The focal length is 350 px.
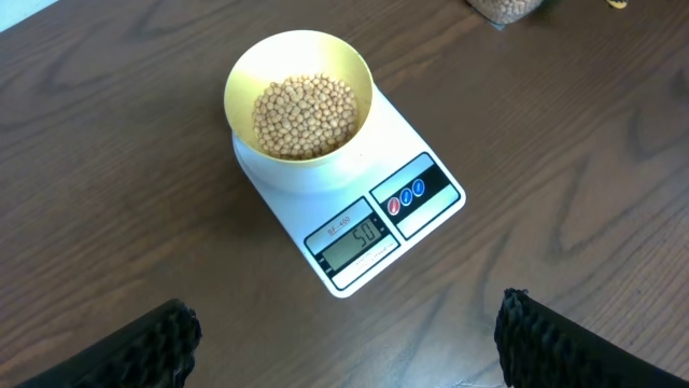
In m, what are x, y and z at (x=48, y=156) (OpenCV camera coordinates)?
(-0.304, -0.039, 0.354)

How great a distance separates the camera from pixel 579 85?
37.2cm

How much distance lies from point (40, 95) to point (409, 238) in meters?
0.420

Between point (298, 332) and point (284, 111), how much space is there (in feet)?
0.632

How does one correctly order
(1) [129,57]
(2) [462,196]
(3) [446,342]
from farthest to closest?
(1) [129,57] > (2) [462,196] > (3) [446,342]

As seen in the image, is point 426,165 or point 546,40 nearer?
point 426,165

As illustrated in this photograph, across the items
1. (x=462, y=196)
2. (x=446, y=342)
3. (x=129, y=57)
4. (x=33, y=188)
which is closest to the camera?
(x=446, y=342)

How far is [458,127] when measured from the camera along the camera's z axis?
359 millimetres

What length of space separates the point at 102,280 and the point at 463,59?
1.390 ft

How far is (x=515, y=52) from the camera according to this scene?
0.385 meters

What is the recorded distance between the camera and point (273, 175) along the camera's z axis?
301 mm

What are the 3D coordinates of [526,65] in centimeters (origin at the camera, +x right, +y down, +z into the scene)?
(19.8, -14.2, 38.1)

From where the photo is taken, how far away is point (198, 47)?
39.1 cm

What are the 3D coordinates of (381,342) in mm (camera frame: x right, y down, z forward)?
(30, 127, 300)

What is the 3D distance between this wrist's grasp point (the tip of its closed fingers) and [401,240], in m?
0.221

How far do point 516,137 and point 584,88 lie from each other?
0.327 ft

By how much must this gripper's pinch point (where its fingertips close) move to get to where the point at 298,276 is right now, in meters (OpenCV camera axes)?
(-0.042, 0.040, 0.221)

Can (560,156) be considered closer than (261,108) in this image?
No

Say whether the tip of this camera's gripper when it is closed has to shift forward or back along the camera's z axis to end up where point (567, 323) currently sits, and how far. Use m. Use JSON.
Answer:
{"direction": "back", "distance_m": 0.021}

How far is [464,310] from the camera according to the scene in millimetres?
306

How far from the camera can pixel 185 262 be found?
0.321 m

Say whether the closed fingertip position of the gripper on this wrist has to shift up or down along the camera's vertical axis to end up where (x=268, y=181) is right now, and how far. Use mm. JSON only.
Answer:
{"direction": "up", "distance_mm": 45}

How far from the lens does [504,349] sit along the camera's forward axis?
9.3 cm

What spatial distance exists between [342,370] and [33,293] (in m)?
0.287

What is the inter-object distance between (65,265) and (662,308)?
541mm

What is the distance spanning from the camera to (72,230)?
0.331m

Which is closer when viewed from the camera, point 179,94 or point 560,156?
point 560,156
